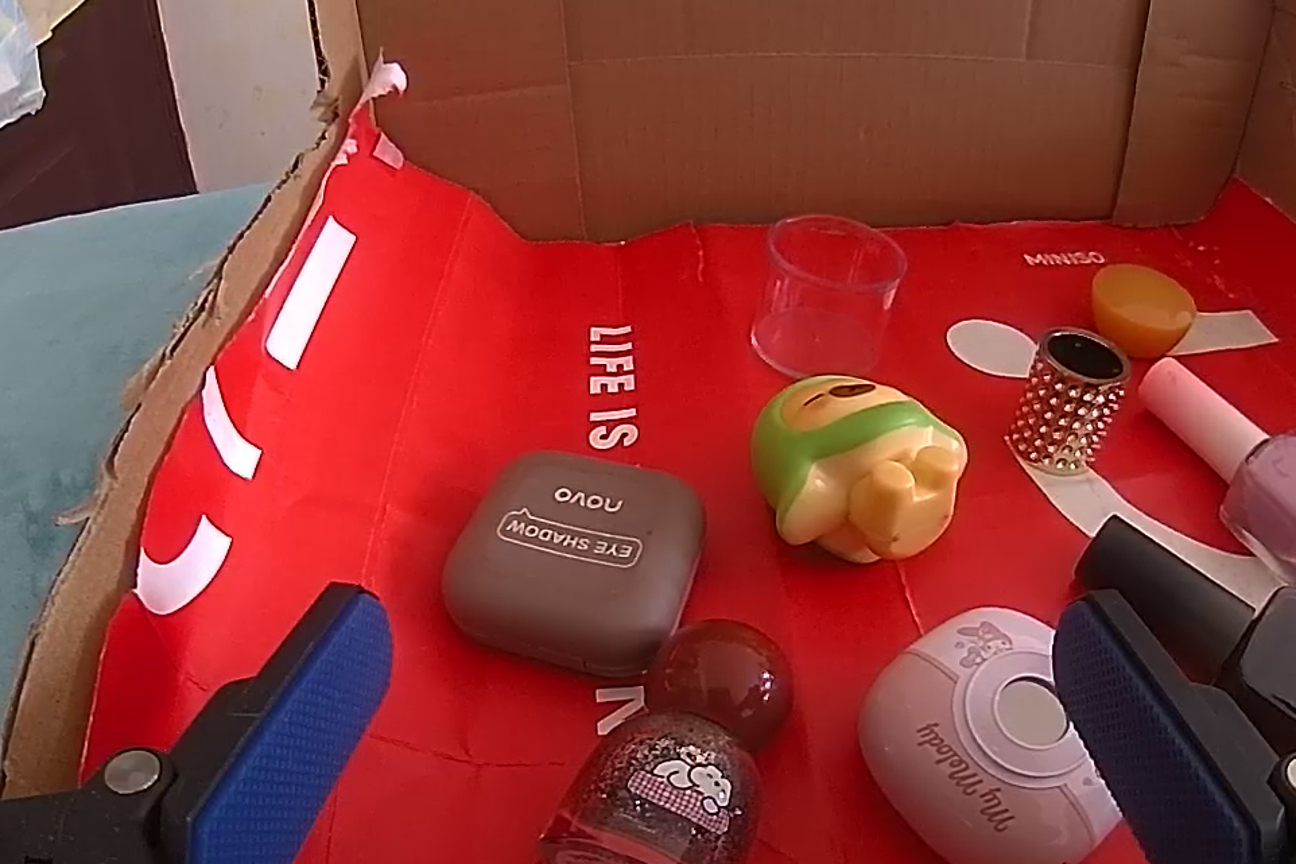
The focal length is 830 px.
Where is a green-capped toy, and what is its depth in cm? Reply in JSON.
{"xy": [860, 467], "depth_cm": 16.1}
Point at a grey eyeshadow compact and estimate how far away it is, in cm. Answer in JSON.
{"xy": [571, 554], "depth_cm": 15.8}
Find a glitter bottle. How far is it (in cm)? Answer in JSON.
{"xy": [659, 795], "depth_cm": 10.9}
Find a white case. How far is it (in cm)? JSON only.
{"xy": [980, 762], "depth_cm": 11.6}
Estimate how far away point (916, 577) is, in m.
0.174
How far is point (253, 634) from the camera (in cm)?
13.2
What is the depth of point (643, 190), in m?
0.287
